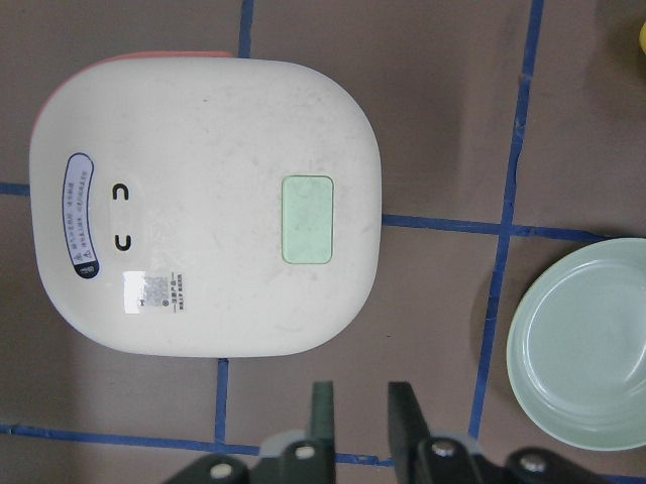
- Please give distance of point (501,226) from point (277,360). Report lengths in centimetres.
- 24.2 centimetres
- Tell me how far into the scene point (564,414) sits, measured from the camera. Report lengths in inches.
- 17.2 inches
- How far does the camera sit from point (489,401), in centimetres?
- 44.8 centimetres
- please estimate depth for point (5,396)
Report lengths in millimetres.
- 449 millimetres
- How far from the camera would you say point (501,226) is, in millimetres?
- 421 millimetres
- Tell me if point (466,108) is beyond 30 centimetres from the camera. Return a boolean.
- true
